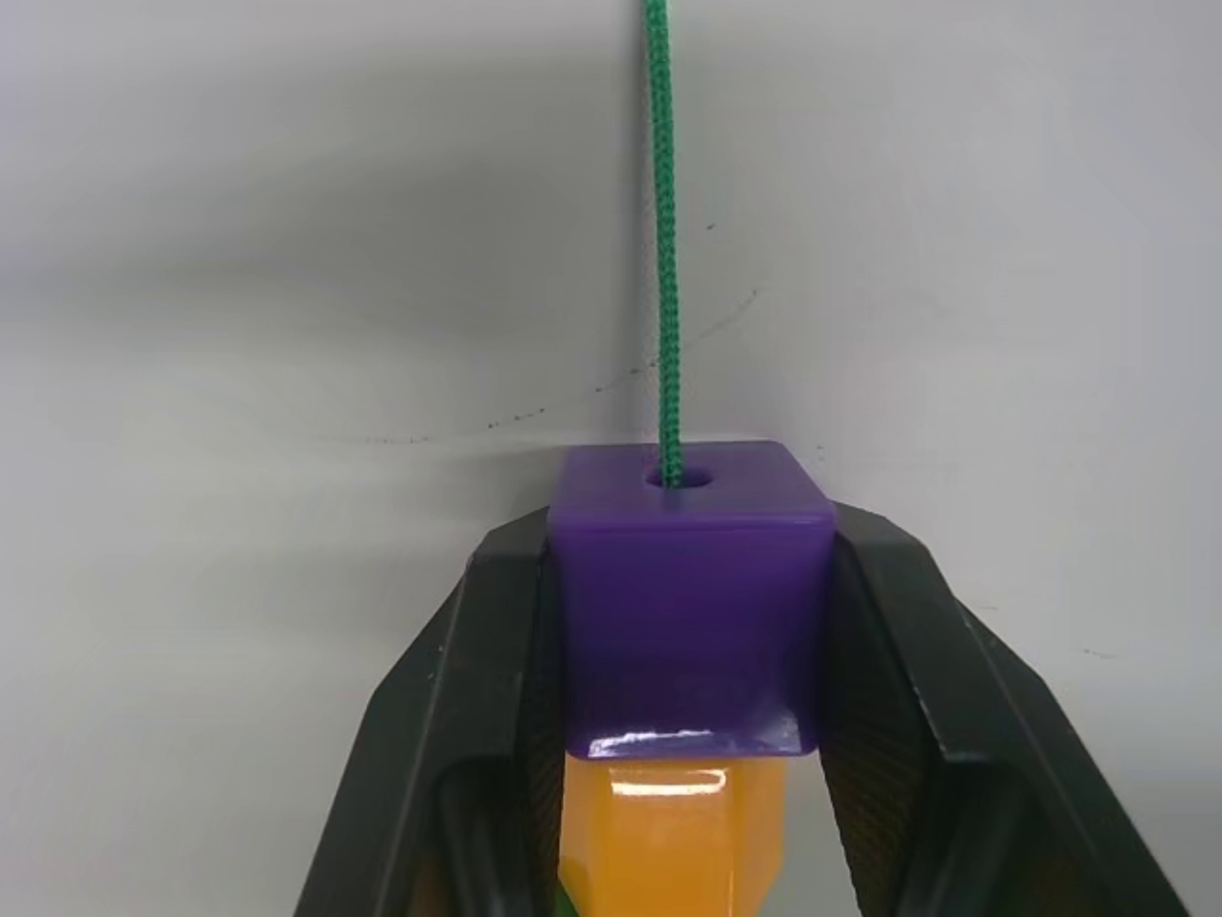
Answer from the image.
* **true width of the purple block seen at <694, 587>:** 2.7 cm
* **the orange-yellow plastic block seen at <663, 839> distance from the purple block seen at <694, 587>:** 3.8 cm
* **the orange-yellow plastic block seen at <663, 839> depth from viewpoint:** 9.2 cm
